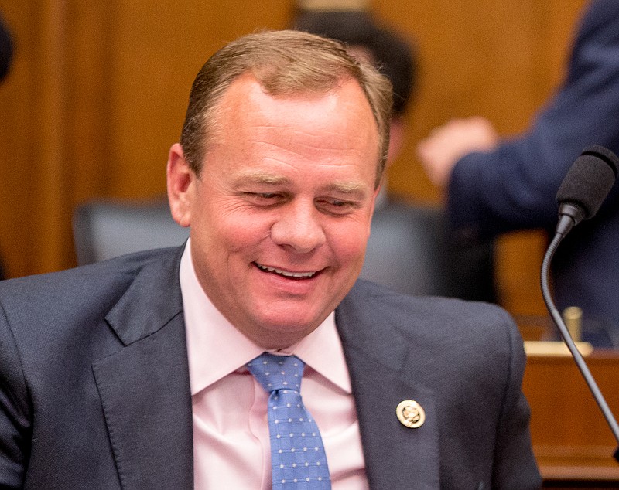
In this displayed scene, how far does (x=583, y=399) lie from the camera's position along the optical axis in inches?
170

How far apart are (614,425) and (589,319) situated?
2296mm

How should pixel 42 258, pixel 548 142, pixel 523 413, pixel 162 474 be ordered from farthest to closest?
pixel 42 258 → pixel 548 142 → pixel 523 413 → pixel 162 474

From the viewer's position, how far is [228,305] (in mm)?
3312

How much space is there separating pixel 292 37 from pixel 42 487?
857 mm

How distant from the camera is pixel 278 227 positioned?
3.13 meters

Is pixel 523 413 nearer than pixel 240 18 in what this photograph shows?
Yes

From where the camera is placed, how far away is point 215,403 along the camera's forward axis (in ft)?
10.9

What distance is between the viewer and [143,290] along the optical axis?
3455mm

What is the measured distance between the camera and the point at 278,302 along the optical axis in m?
3.20

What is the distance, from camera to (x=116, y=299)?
3.44 m

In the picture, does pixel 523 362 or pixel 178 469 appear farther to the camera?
pixel 523 362

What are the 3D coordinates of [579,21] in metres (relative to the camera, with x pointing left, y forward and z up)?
(-0.71, 5.30, 0.59)

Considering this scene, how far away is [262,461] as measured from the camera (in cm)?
325

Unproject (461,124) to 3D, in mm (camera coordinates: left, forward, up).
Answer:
(-459, 6102, 363)

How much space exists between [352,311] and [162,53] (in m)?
4.02

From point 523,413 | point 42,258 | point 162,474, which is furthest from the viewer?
point 42,258

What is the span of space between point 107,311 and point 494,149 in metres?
2.34

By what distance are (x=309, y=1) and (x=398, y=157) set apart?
705 mm

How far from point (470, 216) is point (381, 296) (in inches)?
63.1

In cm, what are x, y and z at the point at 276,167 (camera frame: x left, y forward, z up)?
(5, 310, 12)

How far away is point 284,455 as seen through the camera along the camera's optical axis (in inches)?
125
